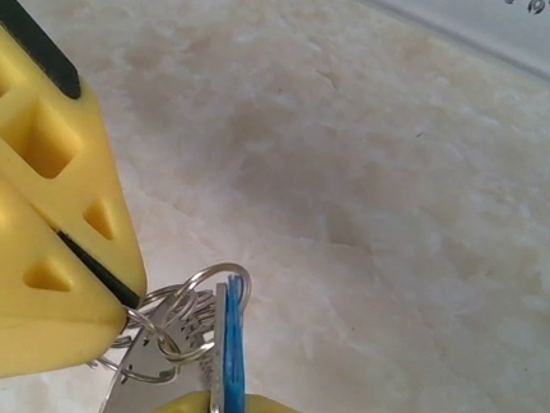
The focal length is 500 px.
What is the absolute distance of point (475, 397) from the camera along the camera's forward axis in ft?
1.084

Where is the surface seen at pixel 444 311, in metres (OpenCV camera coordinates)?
(0.119, 0.074, 0.362)

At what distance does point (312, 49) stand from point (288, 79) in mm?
50

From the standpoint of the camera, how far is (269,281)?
1.189ft

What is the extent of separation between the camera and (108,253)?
0.074 m

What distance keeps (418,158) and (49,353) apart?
0.401m

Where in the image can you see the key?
(233, 356)

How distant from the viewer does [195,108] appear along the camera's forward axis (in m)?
0.448

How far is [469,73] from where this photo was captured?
49.8 cm

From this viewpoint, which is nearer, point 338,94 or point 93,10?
point 338,94

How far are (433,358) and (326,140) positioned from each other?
19.6 cm

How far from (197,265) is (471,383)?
7.92 inches

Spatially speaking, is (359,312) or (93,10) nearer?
(359,312)

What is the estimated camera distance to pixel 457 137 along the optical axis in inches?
17.82

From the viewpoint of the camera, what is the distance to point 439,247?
390mm

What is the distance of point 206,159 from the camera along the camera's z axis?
418 mm

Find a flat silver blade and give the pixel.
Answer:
(124, 402)

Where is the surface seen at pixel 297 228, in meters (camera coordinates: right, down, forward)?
(0.016, 0.017, 0.389)

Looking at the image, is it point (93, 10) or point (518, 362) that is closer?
point (518, 362)
